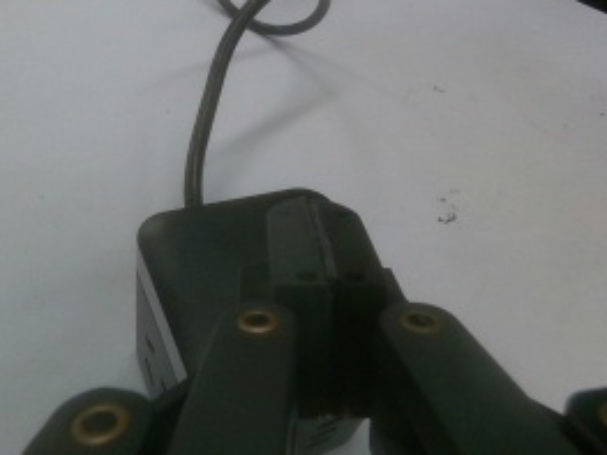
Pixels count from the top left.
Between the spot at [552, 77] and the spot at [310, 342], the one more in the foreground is the spot at [310, 342].
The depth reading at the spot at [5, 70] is 25.5 centimeters.
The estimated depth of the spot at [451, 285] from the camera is 22.3 centimeters.
